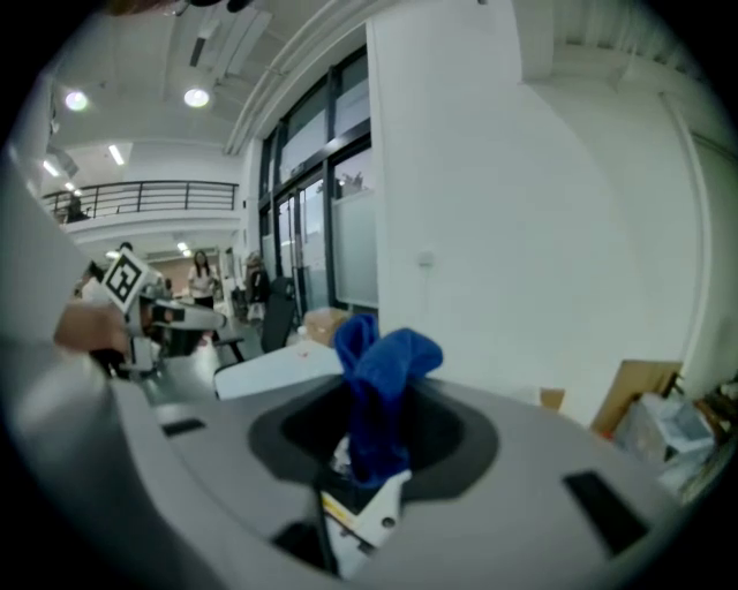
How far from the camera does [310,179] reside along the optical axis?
219.4 centimetres

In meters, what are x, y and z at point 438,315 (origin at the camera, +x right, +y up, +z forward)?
(0.422, -0.168, 1.093)

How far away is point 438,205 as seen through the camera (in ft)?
3.222

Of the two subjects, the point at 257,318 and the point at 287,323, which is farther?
the point at 257,318

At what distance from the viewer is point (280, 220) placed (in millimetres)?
2909

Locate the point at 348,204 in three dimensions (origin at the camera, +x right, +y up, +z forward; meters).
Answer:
(-0.300, 0.990, 1.877)

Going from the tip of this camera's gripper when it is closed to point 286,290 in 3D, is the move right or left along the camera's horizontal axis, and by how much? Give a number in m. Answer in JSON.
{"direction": "left", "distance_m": 0.622}

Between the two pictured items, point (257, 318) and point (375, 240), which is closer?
point (375, 240)

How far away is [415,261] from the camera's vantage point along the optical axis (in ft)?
3.741

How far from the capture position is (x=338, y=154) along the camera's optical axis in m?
1.771

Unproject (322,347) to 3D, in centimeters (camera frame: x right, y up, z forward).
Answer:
(-31.3, -34.7, 98.1)

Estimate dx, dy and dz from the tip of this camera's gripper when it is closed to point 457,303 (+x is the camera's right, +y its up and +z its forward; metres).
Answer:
(0.518, -0.034, 0.902)

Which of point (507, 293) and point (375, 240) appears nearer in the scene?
point (507, 293)

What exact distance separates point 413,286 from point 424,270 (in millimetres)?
141

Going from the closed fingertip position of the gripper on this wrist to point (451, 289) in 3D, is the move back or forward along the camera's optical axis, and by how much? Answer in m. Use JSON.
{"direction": "forward", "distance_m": 0.913}

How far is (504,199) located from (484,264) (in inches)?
14.90

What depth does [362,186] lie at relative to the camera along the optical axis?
1719 millimetres

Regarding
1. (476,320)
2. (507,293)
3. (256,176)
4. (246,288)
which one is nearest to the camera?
(507,293)

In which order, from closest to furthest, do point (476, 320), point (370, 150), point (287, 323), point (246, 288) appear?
point (476, 320), point (287, 323), point (370, 150), point (246, 288)

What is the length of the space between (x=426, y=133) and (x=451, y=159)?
29.5 cm

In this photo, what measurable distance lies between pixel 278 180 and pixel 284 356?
11.577 ft

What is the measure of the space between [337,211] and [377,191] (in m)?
0.945

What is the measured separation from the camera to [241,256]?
3582 millimetres

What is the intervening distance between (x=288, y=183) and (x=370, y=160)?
1659 mm

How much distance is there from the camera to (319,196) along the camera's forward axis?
216.7 centimetres

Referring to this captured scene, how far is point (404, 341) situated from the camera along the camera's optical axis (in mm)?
102

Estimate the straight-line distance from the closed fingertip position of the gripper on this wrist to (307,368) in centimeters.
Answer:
79.9
